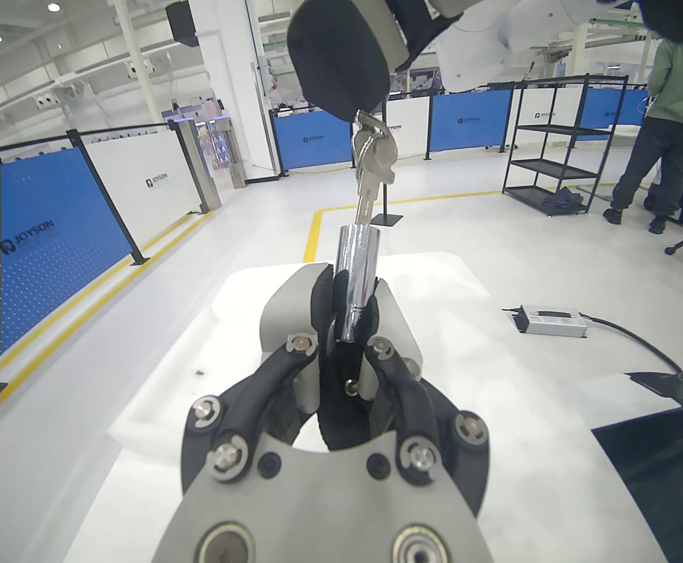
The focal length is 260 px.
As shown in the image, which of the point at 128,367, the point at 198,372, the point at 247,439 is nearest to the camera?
the point at 247,439

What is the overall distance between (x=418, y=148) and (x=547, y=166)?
118.98 inches

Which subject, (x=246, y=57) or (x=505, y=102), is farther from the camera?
(x=505, y=102)

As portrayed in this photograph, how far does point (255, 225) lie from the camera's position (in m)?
2.971

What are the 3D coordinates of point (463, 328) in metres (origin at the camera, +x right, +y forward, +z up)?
(0.236, 0.437, -0.074)

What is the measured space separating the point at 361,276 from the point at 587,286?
1970 mm

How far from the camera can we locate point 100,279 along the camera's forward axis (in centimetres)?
222.8

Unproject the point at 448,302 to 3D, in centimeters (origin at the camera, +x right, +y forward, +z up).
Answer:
(23.8, 49.6, -3.3)

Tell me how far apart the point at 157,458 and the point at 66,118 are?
6136mm

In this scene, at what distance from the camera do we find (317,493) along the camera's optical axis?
55mm

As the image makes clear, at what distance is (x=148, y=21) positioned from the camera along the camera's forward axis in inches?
149.70

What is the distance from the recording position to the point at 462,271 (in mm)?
573

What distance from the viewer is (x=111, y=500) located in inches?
10.82

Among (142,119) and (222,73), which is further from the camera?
(142,119)

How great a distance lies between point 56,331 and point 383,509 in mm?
2555

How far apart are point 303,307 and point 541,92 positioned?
607.0cm

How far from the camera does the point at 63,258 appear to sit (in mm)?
1754

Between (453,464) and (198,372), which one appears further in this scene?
(198,372)

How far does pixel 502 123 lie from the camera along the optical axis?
14.280 ft

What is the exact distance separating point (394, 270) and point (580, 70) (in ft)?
20.696

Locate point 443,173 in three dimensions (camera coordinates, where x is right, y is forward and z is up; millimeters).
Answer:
(1741, 3763, 1681)

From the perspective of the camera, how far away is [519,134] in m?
4.390

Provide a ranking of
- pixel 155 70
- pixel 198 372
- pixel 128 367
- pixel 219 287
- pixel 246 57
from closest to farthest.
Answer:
1. pixel 198 372
2. pixel 128 367
3. pixel 219 287
4. pixel 246 57
5. pixel 155 70
